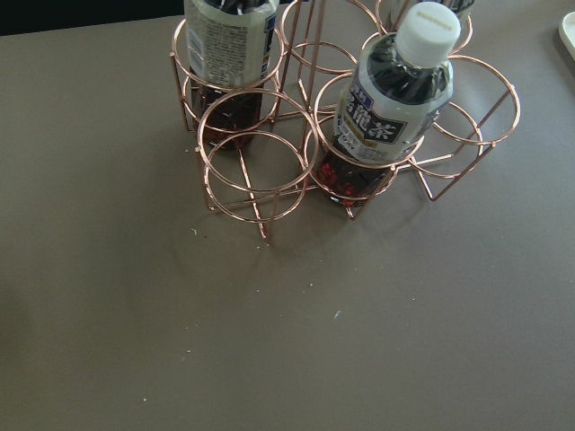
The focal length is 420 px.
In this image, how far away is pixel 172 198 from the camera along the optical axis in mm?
399

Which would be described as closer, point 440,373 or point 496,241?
point 440,373

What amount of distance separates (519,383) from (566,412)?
0.046 m

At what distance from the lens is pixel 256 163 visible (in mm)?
423

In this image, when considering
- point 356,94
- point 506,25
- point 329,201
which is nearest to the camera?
point 356,94

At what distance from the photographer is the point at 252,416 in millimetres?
336

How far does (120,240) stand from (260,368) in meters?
0.169

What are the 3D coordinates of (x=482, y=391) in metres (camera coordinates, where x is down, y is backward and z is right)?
(0.152, -0.366, 0.171)

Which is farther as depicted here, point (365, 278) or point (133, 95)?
point (133, 95)

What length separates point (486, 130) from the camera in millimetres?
472

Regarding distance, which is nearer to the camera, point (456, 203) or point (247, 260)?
point (247, 260)

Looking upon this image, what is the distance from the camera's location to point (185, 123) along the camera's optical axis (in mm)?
414

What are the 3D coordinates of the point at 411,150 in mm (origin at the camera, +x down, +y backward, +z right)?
(-50, -310, 91)

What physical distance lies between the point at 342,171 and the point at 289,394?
0.623 ft

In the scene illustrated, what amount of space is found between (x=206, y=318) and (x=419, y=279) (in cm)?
20.0

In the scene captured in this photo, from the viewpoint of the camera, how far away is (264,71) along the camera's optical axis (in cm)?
31.8

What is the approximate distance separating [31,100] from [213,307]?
0.922 feet

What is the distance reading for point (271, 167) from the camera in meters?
0.423

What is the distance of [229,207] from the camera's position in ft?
1.317

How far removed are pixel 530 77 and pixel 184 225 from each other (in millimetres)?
448

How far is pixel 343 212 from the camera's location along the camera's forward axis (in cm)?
41.4

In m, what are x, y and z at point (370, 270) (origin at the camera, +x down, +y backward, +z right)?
(0.050, -0.394, 0.078)

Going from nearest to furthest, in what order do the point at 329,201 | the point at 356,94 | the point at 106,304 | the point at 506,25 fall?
1. the point at 356,94
2. the point at 106,304
3. the point at 329,201
4. the point at 506,25
